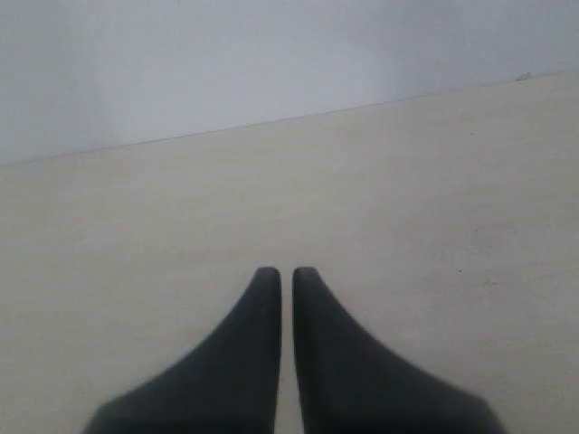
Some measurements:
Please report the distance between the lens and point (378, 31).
About 60.7 cm from the camera.

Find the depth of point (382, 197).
The depth is 46.9 cm.

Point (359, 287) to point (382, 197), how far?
approx 13.3 cm

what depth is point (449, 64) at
I'd estimate 64.4 cm.

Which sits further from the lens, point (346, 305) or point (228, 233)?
Point (228, 233) sits farther back.

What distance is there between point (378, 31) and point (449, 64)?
Roughly 12.0 cm in a straight line.

